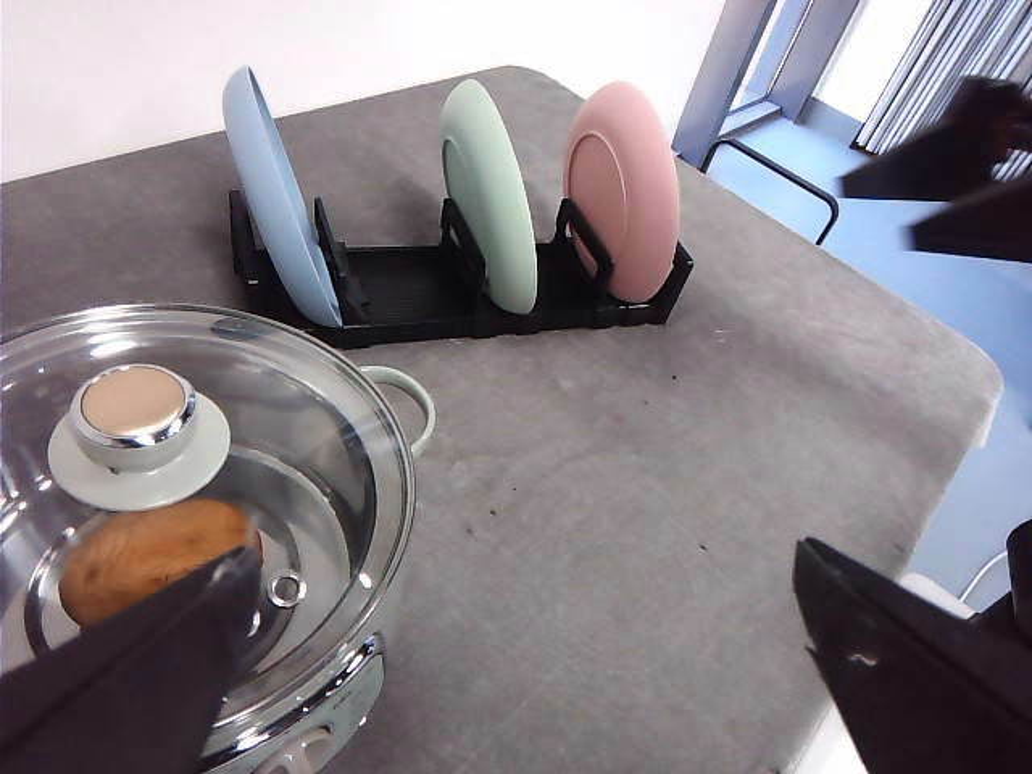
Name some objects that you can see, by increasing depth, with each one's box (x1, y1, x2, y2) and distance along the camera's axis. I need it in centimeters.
silver cooking pot: [0, 305, 435, 774], 30.1 cm
blue plate: [223, 66, 342, 327], 49.5 cm
green plate: [440, 79, 537, 313], 56.5 cm
pink plate: [564, 82, 680, 302], 63.4 cm
black dish rack: [229, 190, 693, 348], 69.6 cm

